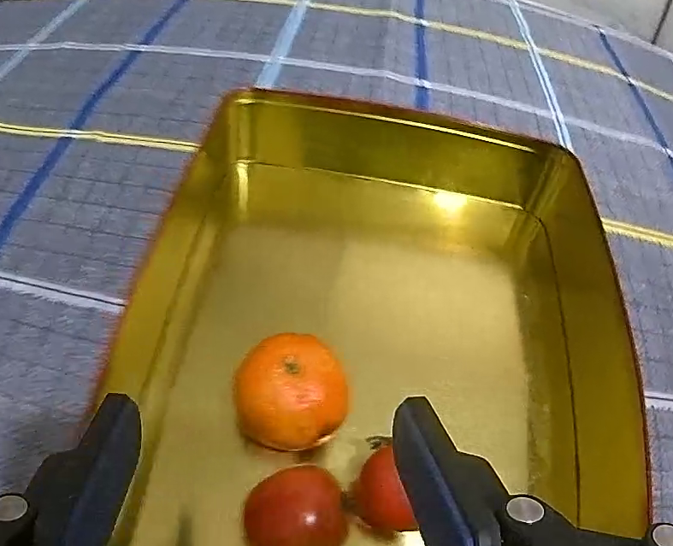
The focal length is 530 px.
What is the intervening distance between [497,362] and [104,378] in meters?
0.16

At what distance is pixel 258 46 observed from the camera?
357mm

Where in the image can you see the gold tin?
[398,168]

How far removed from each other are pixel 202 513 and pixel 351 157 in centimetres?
18.1

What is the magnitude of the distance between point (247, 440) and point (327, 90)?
0.769 ft

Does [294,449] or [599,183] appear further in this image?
[599,183]

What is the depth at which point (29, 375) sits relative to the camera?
0.18m

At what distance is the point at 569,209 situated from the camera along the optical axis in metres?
0.24

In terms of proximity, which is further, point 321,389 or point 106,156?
point 106,156

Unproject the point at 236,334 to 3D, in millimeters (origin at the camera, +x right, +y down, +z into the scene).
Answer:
(-40, 25, 209)

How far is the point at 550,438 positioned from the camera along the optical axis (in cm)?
19.8

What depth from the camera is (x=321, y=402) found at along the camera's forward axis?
0.551 feet

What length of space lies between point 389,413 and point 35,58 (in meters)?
0.36

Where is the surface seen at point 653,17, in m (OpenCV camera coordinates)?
(0.586, -0.444, 0.735)

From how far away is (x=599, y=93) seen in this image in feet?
1.27

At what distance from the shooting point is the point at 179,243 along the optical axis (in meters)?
0.20

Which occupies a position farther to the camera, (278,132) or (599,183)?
(599,183)

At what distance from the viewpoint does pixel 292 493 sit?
0.483 feet
